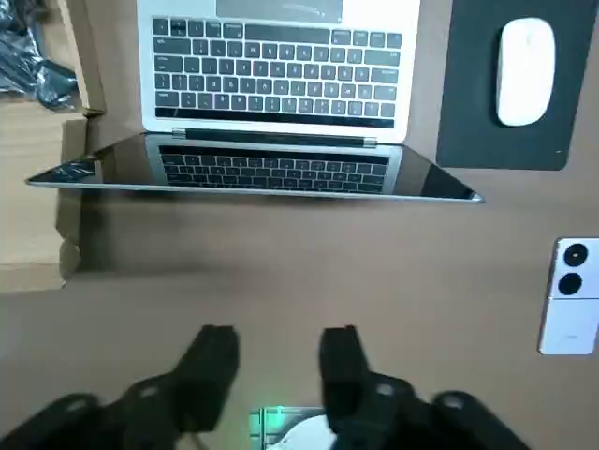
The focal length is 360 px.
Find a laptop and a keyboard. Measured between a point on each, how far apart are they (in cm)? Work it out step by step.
Laptop: at (271, 96), depth ~ 41.0 cm
Keyboard: at (217, 69), depth ~ 40.2 cm
Gap in the image plane ~ 6.5 cm
Depth gap = 41.0 - 40.2 = 0.8 cm
Distance = sqrt(gap in the image plane**2 + depth gap**2) = sqrt(6.5**2 + 0.8**2) = 6.5 cm
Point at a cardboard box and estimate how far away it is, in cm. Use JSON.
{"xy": [40, 138], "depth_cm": 35.2}
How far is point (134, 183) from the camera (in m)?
0.24
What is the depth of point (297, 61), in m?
0.40
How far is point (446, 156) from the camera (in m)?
0.43
